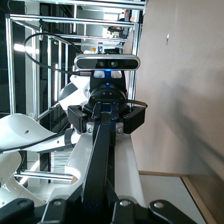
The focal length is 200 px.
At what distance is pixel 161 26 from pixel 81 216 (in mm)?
705

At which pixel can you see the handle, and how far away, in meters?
(100,155), 0.169 meters

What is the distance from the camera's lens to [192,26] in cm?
41.2

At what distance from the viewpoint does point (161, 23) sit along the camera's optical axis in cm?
70.0

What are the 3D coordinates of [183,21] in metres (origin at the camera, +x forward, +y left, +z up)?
(0.469, -0.167, 0.211)

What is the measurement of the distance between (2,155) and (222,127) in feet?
1.591

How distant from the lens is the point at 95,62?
1.020 feet

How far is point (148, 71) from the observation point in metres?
0.889

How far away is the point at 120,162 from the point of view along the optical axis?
21.6 centimetres

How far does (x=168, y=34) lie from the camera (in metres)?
0.605

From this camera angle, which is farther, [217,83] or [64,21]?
[64,21]

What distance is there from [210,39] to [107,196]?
30.7 cm

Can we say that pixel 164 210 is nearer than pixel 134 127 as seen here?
Yes

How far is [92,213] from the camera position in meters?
0.121

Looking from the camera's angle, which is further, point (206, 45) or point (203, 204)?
point (206, 45)

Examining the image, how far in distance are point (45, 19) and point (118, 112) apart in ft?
6.035

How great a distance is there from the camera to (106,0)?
46.80 inches

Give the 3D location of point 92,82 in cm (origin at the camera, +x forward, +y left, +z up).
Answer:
(32.7, 3.1, 4.8)
